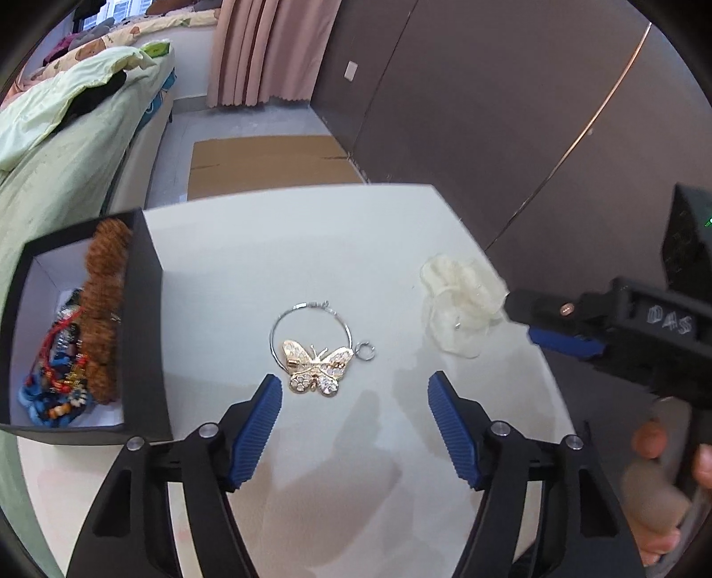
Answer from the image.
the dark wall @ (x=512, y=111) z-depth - 17.3 in
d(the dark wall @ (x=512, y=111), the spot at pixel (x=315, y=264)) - 24.7 in
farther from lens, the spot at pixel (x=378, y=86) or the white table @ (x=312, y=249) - the spot at pixel (x=378, y=86)
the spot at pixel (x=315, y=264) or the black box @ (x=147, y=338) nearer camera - the black box @ (x=147, y=338)
